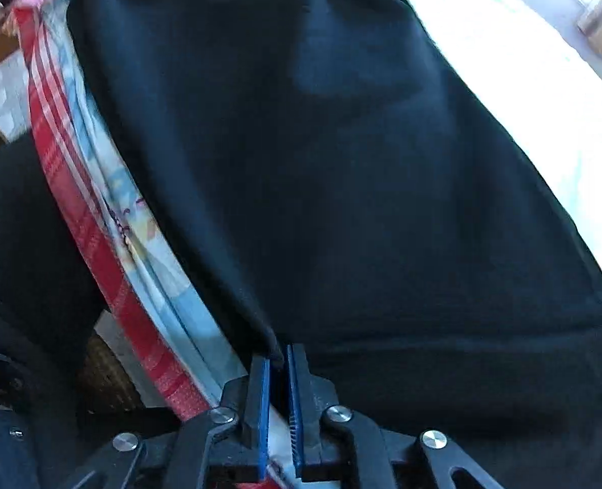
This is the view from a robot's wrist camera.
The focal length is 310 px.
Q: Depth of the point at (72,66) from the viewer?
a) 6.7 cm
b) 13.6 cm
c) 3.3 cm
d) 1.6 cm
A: b)
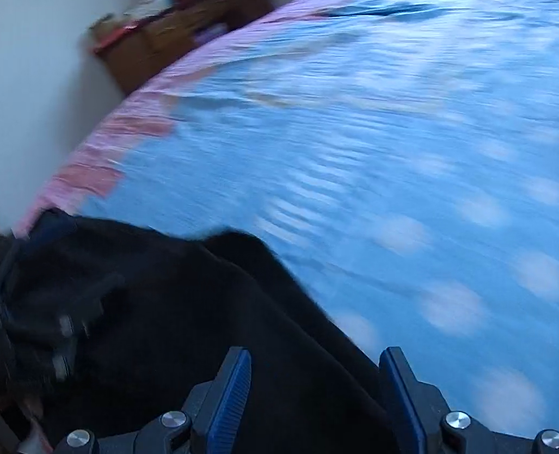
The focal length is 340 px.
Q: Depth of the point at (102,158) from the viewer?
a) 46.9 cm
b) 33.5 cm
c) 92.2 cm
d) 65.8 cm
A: a)
